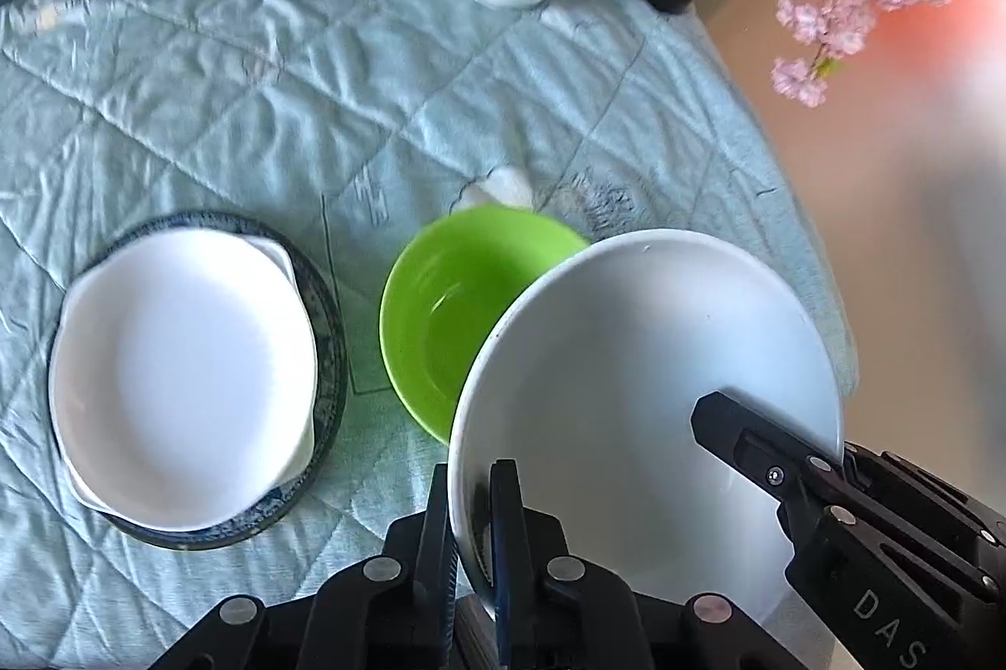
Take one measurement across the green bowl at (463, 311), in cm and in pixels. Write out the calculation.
Real size ≈ 11.3 cm
Edges: (393, 389), (524, 206)
Size in the image = √((524 - 393)² + (389 - 206)²) = 225 px
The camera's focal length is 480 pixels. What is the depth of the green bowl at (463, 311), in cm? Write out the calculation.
Distance = focal length · real size / size in the image = 480 · 11.3 / 225 = 24.1 cm
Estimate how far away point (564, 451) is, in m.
0.136
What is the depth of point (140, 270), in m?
0.211
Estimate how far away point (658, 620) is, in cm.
6.7
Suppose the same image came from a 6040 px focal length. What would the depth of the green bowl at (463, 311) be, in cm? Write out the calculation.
Distance = focal length · real size / size in the image = 6040 · 11.3 / 225 = 303.3 cm
